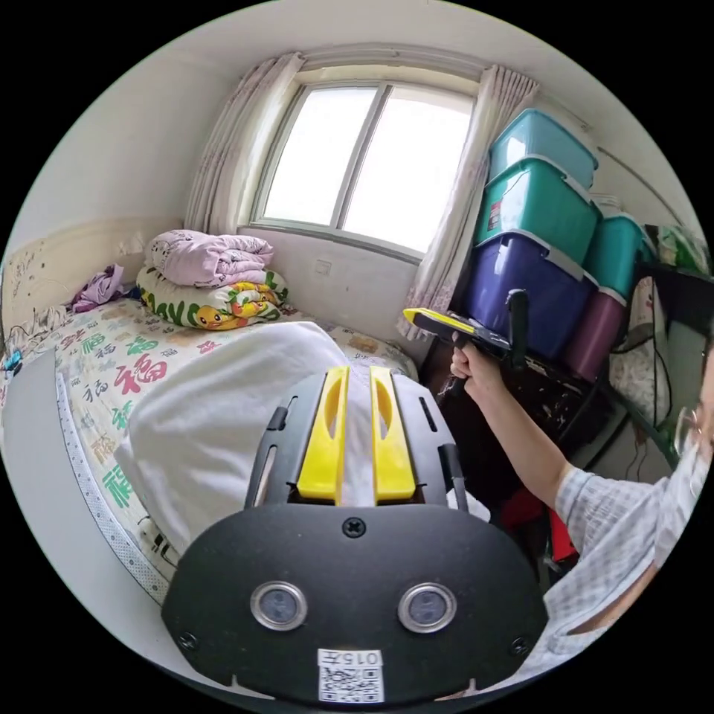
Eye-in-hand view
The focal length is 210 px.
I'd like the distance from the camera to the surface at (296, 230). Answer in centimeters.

I'd estimate 114.0 cm.

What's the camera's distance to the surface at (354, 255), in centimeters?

Roughly 112.0 cm.

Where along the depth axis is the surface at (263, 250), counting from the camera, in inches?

Maybe 39.9 in.

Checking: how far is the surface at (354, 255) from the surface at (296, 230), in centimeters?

Around 43.2 cm.

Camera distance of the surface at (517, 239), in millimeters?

Somewhere near 445 mm.

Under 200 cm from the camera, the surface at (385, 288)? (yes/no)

Yes.

